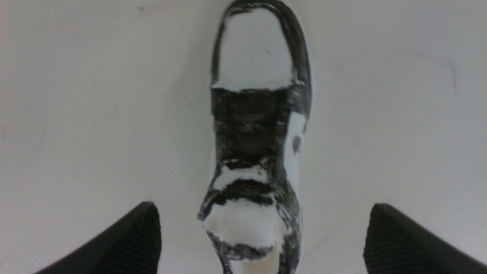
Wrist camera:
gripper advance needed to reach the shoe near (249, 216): 1.7 in
